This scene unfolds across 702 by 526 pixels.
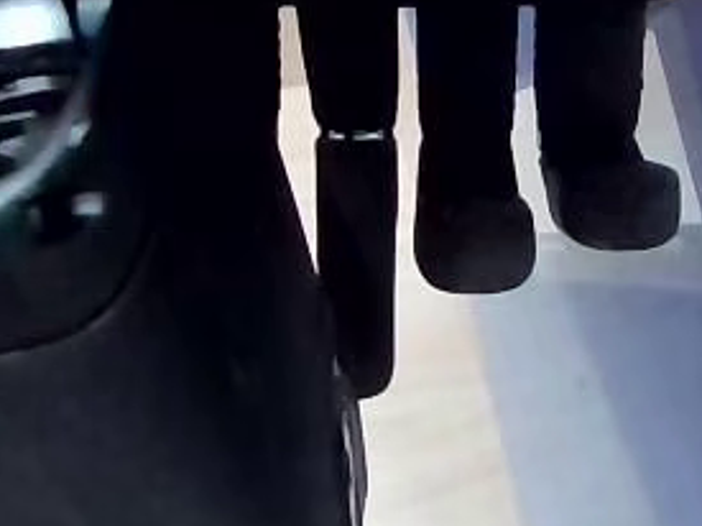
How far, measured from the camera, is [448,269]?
5.21 inches

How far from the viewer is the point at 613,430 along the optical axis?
256 mm

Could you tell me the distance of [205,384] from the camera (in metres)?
0.065

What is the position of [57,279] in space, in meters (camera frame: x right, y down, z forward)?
(-0.019, 0.001, 0.050)

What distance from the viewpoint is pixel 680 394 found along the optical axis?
0.213 metres

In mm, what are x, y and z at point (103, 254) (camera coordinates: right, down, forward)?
(-16, -1, 51)

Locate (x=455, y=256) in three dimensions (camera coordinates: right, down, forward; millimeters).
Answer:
(18, -1, 131)

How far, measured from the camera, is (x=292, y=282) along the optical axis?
3.00 inches

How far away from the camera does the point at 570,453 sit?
0.296 metres

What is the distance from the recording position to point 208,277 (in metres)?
0.061

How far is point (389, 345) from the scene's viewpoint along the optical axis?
0.139 metres

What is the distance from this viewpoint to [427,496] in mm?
380

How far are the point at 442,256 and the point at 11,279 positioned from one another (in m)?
0.091
